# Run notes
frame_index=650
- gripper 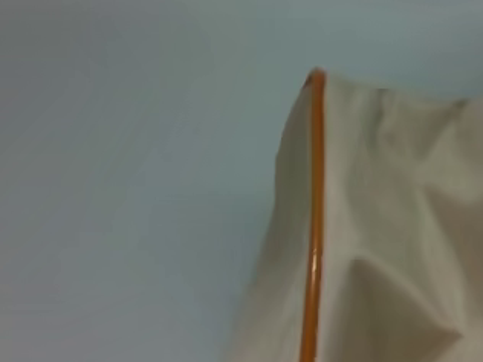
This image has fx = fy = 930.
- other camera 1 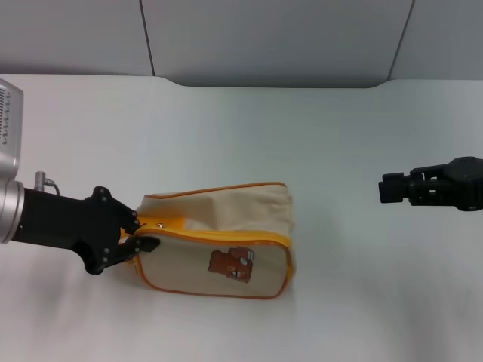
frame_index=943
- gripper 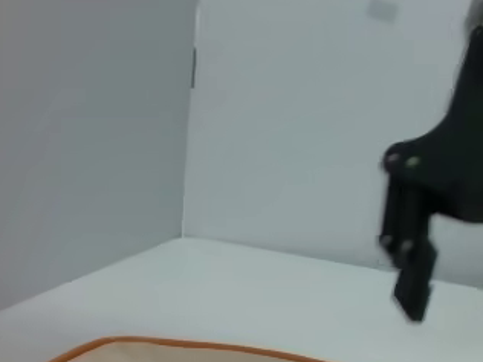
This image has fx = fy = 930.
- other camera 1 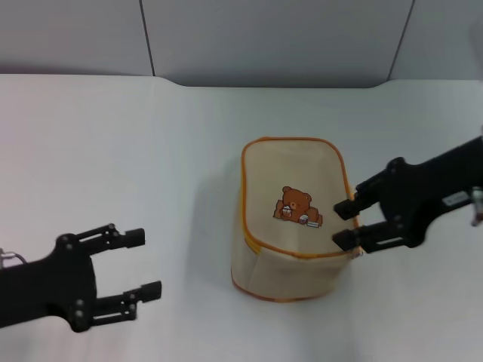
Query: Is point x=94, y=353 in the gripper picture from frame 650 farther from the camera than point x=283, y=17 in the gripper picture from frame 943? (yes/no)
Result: no
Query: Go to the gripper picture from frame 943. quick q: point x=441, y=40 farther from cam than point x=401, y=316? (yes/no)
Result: yes
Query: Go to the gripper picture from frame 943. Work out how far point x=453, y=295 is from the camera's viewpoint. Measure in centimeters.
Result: 88.8 cm
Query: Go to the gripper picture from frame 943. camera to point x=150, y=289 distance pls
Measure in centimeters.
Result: 83.3 cm
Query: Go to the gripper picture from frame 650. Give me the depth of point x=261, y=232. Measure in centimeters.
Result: 39.9 cm
